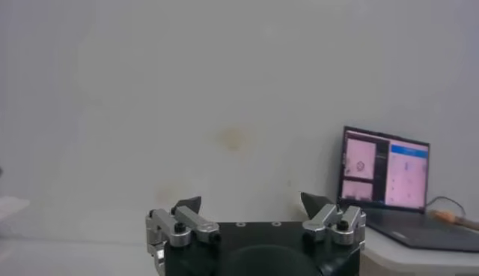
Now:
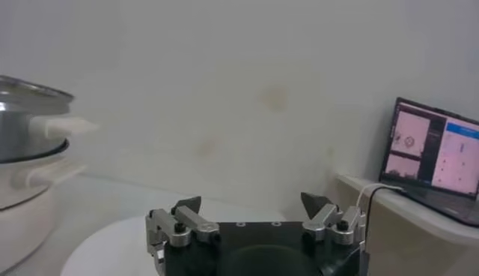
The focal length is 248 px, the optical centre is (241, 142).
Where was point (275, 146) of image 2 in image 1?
[234, 184]
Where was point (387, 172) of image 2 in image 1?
[343, 197]
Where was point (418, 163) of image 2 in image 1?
[371, 185]
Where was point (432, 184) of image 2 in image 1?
[386, 203]
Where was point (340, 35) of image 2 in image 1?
[285, 74]
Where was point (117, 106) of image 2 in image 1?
[64, 161]
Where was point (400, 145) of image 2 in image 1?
[352, 170]
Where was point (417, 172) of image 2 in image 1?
[370, 194]
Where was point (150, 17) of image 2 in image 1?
[96, 70]
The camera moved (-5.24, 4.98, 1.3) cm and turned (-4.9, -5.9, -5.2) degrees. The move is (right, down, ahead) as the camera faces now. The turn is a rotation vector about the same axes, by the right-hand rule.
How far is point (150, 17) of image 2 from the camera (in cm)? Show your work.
Same point in image 1: (96, 70)
Lens distortion: small
With the camera's turn undone = (96, 70) rotated by (4.9, 5.9, 5.2) degrees = (132, 39)
Disparity in y = 39 - 17 = 22 px
Pixels from centre = 39 - 142 = -103 px
Depth = (focal length · move down - pixels from centre · move ahead) / disparity = (248 · 4.98 - (-103) · 1.3) / 22 = (1235.04 - (-133.9)) / 22 = 1368.94 / 22 = 62.2 cm
